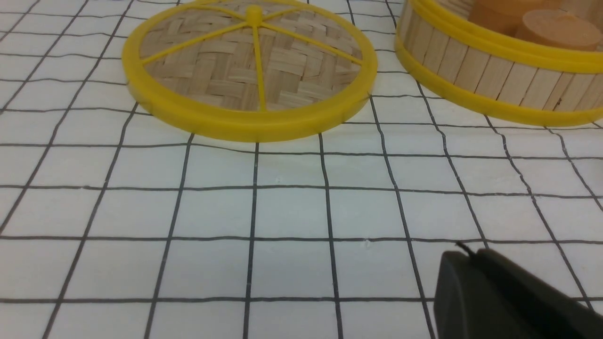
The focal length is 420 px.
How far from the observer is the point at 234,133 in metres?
0.32

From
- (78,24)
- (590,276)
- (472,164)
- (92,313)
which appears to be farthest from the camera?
(78,24)

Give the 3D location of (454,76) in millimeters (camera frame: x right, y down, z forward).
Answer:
(131, -86, 372)

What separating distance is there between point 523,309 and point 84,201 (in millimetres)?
261

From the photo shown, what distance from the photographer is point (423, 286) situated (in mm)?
248

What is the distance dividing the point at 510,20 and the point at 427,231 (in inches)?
9.73

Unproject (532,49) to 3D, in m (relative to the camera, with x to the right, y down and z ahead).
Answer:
(0.175, -0.096, 0.328)

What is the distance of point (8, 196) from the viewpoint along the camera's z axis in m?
0.27

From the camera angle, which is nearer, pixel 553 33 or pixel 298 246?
pixel 298 246

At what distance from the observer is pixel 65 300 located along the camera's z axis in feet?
0.74

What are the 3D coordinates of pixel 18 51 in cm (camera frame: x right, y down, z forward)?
(-26.0, -11.3, 38.8)

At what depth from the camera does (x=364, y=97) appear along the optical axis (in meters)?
0.36

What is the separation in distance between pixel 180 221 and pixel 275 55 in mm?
165

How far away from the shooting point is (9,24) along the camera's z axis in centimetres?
42.0

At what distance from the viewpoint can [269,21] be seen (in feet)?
1.26

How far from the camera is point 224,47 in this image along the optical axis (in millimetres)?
354

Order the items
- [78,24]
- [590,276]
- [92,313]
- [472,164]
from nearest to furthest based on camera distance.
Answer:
[92,313], [590,276], [472,164], [78,24]

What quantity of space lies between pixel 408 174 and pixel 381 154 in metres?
0.03

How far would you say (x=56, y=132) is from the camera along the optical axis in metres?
0.32

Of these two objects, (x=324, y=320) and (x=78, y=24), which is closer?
(x=324, y=320)

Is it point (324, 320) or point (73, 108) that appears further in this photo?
point (73, 108)

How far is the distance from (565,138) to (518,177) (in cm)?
7.6

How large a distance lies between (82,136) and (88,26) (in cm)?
17.5
